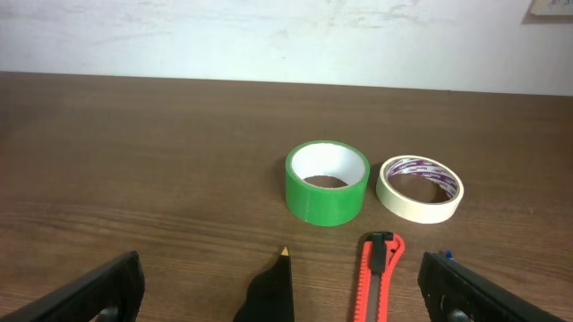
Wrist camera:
Viewing this image upside down (turned, not mirrored), which side of the green roll at pixel (325, 206) is the white roll at pixel (423, 213) on, right or left?
left

Which side should I shove the white roll at pixel (423, 213) from, left or right, so it slides out of the frame across the more distant side edge?
right

Would a rightward sideways sweep of the gripper, in the camera's view, be the direction that could clip the green roll at pixel (325, 206)?
yes

